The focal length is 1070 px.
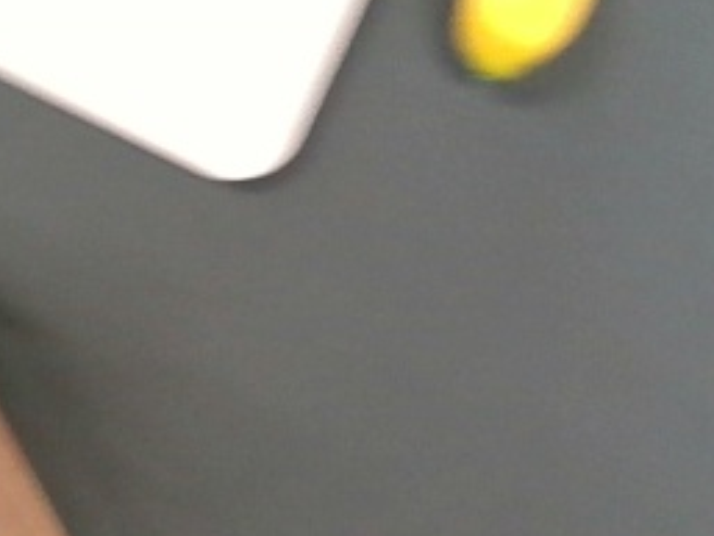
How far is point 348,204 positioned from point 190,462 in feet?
0.564

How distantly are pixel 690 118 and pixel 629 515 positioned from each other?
0.215 metres

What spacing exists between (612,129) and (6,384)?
1.177ft

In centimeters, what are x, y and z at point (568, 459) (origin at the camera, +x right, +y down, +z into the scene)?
(11.6, 10.6, 58.2)

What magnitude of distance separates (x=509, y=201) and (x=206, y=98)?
166mm

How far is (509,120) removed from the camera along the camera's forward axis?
55.8 centimetres

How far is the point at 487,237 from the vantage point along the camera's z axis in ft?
1.863

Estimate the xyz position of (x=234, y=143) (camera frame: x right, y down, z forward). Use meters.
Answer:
(-0.064, -0.064, 0.569)

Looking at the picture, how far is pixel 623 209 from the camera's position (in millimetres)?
560

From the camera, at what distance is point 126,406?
1.964 ft

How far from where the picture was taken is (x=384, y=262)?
57.4cm

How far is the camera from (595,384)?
0.575m

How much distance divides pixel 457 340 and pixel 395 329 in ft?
0.109

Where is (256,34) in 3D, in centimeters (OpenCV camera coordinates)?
(-5.1, -11.8, 56.1)

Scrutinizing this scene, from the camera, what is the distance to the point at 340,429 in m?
0.590

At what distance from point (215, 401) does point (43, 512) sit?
122 mm

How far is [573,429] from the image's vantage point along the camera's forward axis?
57.9 centimetres

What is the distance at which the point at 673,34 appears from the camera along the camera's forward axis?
54.6 cm
